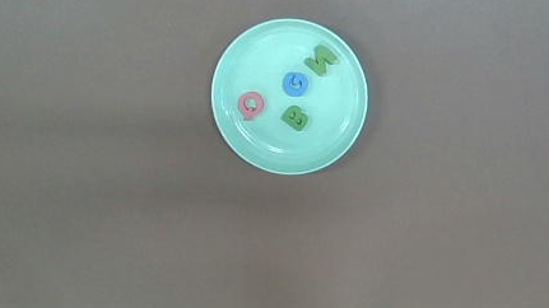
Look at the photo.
Side to side, the width of the green plate is about 198 mm.
The camera sees the green plate at a depth of 644 mm.
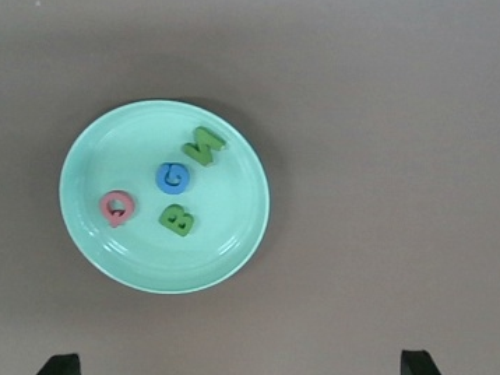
The camera sees the green letter seen at (210, 142) at a depth of 513 mm.
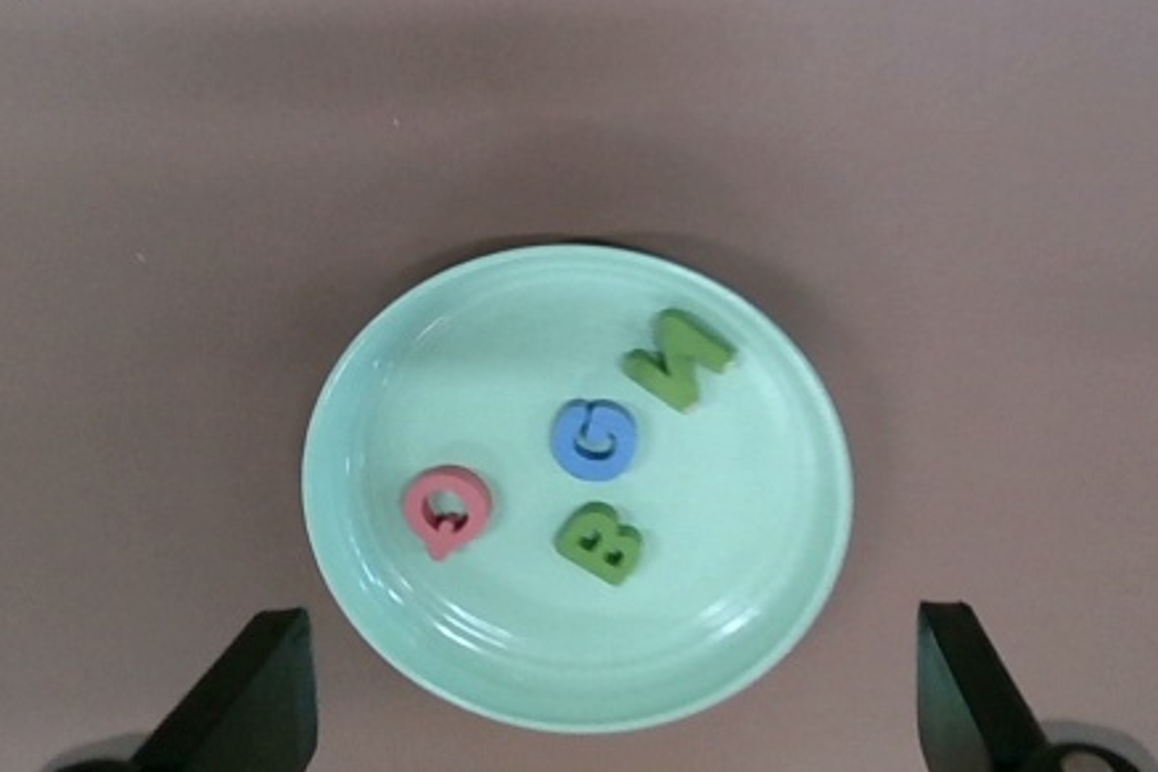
The camera sees the green plate at a depth of 380 mm.
